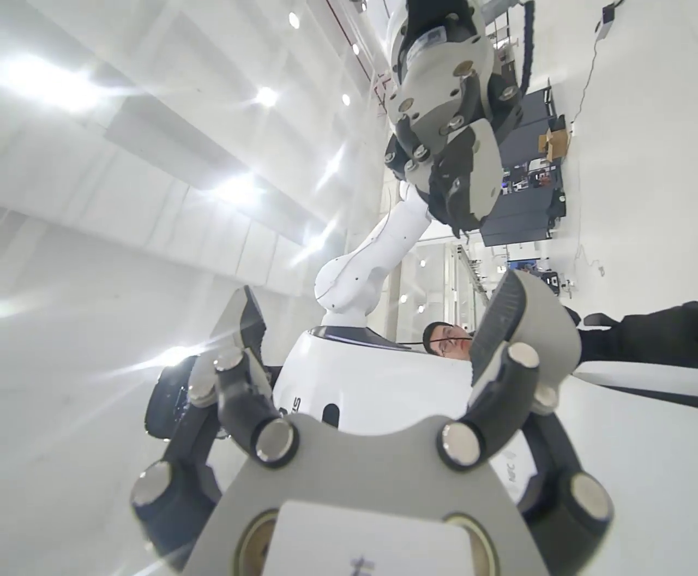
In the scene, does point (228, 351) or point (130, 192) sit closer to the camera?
point (228, 351)

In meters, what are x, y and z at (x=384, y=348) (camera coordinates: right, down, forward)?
(0.024, 0.135, 0.414)

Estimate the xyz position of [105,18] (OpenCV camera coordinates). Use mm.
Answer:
(-3259, -3082, 2933)

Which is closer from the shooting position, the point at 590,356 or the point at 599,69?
the point at 590,356

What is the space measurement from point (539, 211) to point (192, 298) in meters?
6.257

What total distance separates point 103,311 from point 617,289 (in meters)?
6.040

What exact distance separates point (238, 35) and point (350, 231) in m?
3.887

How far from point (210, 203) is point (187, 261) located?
1.021m

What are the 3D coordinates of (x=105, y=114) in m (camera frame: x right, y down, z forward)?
(-3.486, -2.039, 3.190)

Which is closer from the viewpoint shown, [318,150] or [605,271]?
[605,271]

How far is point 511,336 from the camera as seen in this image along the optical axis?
76 mm

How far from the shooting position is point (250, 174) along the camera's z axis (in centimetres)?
446.4

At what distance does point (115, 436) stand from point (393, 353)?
15.631ft

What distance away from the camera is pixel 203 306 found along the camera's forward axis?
13.413 feet

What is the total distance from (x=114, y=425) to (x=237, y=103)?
16.288ft

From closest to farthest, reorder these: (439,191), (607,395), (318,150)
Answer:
1. (439,191)
2. (607,395)
3. (318,150)

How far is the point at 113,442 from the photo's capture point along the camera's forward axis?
3120 millimetres

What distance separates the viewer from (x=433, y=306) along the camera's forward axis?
6641 millimetres

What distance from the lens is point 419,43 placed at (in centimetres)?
17.4

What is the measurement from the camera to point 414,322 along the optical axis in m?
6.499

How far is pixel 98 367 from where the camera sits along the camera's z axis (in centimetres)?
314.7

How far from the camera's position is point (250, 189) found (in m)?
4.518

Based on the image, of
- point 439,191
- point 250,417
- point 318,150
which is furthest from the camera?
point 318,150
